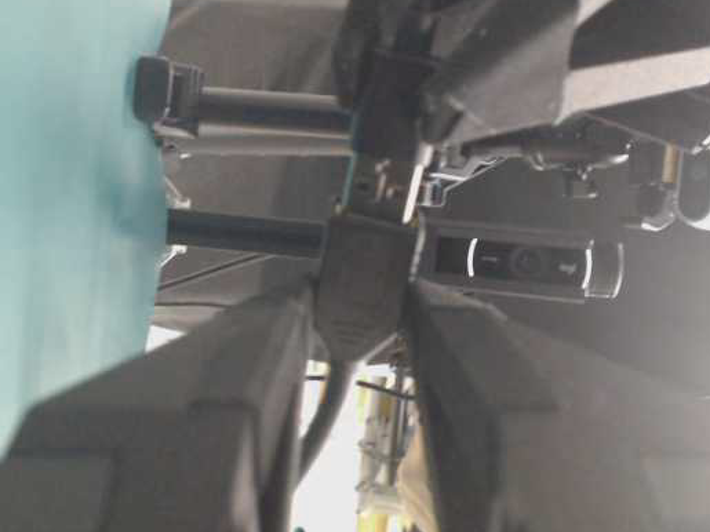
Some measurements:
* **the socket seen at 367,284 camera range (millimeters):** 159
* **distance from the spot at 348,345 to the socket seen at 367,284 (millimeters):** 12
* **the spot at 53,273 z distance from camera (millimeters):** 419
